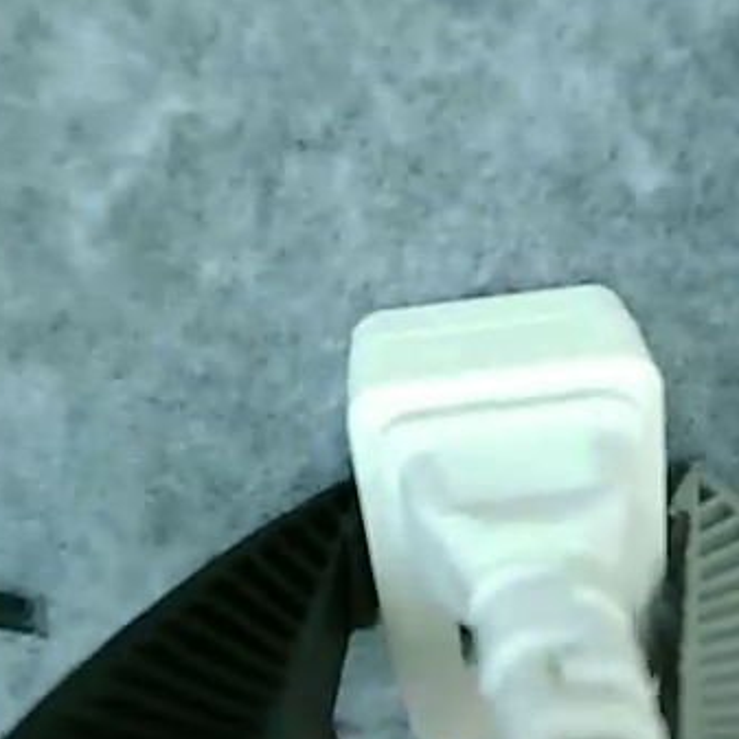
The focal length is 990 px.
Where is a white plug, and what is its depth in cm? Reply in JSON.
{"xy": [505, 415], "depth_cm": 9.1}
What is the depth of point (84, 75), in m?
0.088
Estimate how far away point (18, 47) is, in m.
0.086
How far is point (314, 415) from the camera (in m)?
0.109
